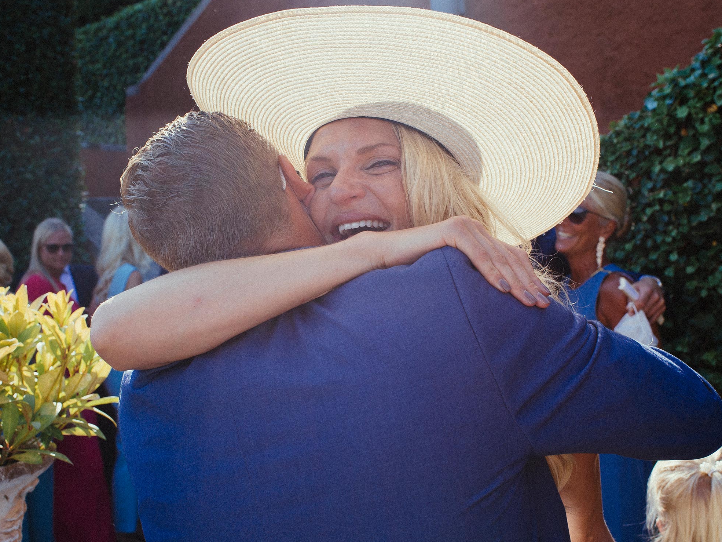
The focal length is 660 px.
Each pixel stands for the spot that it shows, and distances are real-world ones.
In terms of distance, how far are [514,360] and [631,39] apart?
7453mm

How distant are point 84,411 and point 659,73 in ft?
22.3

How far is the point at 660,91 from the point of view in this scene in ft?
14.0

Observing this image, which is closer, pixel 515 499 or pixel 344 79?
pixel 515 499

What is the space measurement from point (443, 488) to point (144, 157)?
0.94 meters

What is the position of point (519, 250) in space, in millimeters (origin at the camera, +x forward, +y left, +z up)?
(1398, -336, 43)

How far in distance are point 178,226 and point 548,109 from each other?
1.25m

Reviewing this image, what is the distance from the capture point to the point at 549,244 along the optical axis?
14.5ft

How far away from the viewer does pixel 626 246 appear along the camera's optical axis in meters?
4.67

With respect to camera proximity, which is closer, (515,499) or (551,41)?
(515,499)

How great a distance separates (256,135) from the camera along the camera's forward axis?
5.11 feet

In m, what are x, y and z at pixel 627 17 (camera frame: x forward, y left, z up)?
(7.50, -3.03, 2.88)

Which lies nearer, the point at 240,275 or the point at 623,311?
the point at 240,275

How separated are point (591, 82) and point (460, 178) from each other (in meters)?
6.38

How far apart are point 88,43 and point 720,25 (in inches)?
652

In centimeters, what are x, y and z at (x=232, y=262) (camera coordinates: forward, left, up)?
(140, 27, 2)

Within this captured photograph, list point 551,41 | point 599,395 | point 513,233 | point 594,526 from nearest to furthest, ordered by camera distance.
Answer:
point 599,395
point 594,526
point 513,233
point 551,41

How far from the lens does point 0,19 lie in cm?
921

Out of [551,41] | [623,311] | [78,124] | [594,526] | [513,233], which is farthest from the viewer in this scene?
[78,124]

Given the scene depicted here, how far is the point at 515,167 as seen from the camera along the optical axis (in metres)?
2.33

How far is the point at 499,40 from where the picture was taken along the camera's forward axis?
1900mm

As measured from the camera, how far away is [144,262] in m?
5.67

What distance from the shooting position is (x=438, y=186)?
2.10 meters
